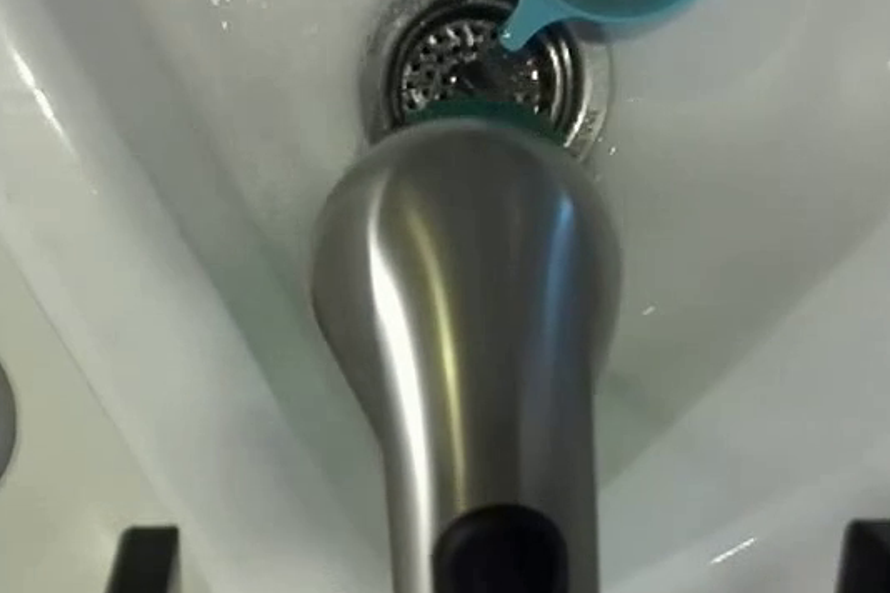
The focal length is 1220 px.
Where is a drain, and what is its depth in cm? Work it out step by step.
Location: (432, 64)
Opposite edges: (366, 43), (609, 61)
Apparent size = √((609 − 366)² + (61 − 43)²) = 244 px
Actual size ≈ 10.9 cm
Depth = focal length × actual size / apparent size = 1220 × 10.9 / 244 = 54.5 cm
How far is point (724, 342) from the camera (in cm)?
54.6
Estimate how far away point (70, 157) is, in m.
0.392
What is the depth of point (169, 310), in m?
0.406
